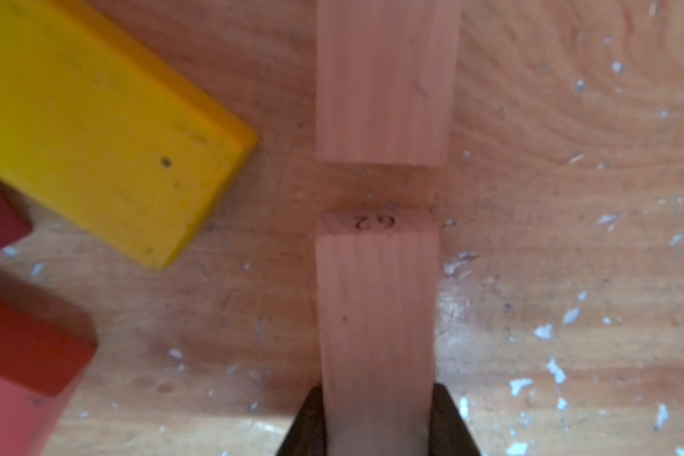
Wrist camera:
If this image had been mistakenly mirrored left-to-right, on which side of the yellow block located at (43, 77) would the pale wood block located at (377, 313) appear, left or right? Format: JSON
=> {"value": "left"}
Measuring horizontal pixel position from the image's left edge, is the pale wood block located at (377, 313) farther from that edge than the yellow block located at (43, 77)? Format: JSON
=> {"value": "yes"}
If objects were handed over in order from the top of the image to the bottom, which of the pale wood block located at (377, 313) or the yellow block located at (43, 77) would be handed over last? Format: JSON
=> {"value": "the pale wood block"}
